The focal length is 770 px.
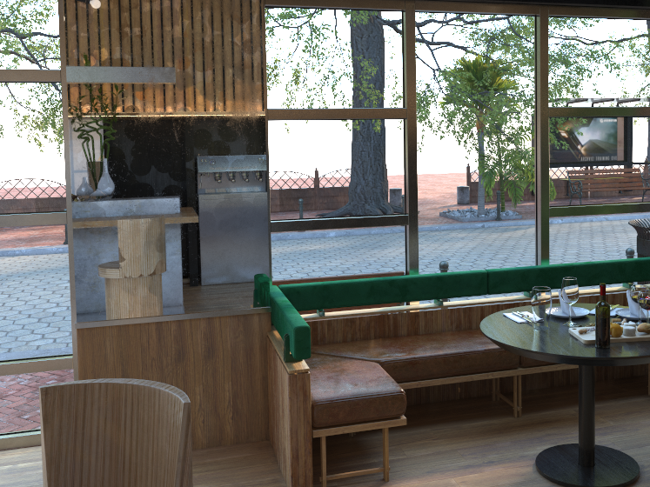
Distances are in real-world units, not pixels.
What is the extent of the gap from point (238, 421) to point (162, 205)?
1311 millimetres

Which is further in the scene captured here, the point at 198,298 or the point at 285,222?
the point at 285,222

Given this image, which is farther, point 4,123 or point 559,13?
point 559,13

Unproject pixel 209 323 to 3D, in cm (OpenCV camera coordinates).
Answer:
(-64, 45, 449)

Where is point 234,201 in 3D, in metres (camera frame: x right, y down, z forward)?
(-0.51, -0.24, 4.43)

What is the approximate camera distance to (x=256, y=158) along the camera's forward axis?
4.42m

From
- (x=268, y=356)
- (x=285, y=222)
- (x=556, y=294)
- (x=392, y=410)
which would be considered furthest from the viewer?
(x=556, y=294)

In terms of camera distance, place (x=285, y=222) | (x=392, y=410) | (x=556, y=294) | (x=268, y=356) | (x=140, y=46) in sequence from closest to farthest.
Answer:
(x=392, y=410) < (x=140, y=46) < (x=268, y=356) < (x=285, y=222) < (x=556, y=294)

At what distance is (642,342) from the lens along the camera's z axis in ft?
11.8

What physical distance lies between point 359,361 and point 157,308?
1.16 meters

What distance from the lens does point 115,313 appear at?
4377mm

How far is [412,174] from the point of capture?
16.4 ft

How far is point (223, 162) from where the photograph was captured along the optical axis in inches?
173

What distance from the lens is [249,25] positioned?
4311 mm

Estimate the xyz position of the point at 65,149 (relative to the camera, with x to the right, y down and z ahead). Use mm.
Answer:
(-1474, -546, 4573)

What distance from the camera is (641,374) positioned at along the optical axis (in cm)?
542

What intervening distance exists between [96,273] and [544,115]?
9.93ft

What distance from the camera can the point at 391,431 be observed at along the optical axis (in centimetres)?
466

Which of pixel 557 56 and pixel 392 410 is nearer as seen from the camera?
pixel 392 410

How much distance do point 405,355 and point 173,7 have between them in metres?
2.35

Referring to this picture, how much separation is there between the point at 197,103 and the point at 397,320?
6.06 ft

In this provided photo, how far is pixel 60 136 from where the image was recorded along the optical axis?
15.1 feet

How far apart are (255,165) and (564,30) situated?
2.42 meters
